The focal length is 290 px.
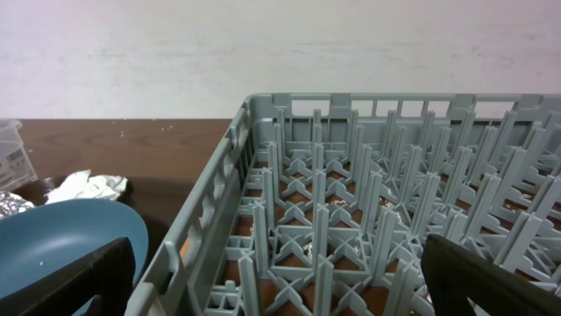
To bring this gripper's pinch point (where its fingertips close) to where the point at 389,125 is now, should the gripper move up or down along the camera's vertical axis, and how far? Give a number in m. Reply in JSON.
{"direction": "up", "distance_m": 0.082}

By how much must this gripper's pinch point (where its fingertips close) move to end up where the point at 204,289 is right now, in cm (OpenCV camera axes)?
(-6.2, 7.7, 14.4)

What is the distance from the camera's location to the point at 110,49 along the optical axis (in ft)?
1.894

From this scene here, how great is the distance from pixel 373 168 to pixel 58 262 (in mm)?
398

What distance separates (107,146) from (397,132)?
52.1cm

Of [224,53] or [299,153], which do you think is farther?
[224,53]

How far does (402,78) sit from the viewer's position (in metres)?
0.561

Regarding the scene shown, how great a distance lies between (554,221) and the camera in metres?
0.320

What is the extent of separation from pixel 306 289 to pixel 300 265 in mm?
25

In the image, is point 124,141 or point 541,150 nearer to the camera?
point 541,150

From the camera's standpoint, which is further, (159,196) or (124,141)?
(124,141)

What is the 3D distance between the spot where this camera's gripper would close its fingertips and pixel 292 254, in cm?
20.8

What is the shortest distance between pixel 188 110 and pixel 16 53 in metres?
0.375

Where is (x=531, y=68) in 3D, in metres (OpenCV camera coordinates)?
(0.483, -0.167, 0.536)

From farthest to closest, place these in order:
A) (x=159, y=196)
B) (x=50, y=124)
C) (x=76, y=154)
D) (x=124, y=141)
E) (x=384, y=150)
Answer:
(x=50, y=124), (x=124, y=141), (x=76, y=154), (x=384, y=150), (x=159, y=196)

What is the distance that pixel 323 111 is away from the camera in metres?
0.480

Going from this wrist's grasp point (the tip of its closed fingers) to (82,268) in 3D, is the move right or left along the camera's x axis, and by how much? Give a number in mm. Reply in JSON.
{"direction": "left", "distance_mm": 50}

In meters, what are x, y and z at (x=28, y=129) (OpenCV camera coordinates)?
(-0.544, -0.059, 0.614)

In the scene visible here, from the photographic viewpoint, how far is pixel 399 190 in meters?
0.385

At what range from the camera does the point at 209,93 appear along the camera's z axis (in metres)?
0.607

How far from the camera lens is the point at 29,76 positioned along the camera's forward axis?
618mm

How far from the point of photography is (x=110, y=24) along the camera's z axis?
1.812ft

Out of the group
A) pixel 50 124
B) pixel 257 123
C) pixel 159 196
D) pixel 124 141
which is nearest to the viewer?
pixel 159 196

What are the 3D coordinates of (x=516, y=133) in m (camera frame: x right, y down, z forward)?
(0.370, -0.035, 0.436)

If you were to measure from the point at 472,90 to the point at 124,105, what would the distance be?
2.425 ft

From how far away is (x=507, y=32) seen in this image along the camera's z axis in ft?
1.671

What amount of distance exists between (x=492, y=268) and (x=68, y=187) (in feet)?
1.536
